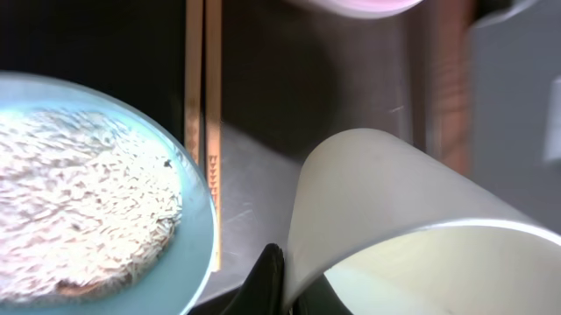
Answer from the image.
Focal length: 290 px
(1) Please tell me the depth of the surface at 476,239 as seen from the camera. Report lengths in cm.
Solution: 9.1 cm
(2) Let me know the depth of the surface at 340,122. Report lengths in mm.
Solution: 180 mm
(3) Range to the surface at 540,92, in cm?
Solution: 17.6 cm
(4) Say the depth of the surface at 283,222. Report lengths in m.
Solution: 0.186 m
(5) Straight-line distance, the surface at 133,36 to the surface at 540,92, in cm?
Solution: 23.3 cm
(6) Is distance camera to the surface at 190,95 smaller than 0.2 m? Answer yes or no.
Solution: yes
